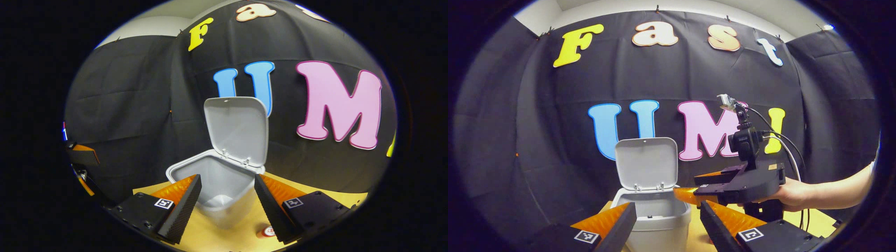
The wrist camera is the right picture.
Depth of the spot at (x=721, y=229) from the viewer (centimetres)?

~7.4 centimetres

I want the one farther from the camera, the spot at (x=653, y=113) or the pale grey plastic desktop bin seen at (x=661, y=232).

The spot at (x=653, y=113)

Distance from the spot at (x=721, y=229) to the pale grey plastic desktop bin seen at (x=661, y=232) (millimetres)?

~340 millimetres

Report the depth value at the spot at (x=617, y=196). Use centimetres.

~37.2 centimetres

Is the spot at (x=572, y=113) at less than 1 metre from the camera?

Yes

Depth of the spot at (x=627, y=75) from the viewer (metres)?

~0.616 metres

